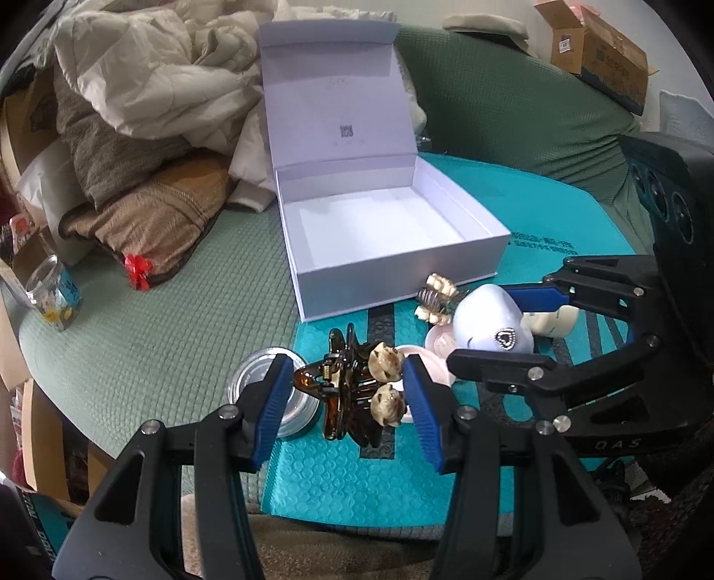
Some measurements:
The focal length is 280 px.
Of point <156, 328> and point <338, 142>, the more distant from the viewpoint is point <338, 142>.
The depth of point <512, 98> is 442 millimetres.
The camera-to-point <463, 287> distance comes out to 275 millimetres.
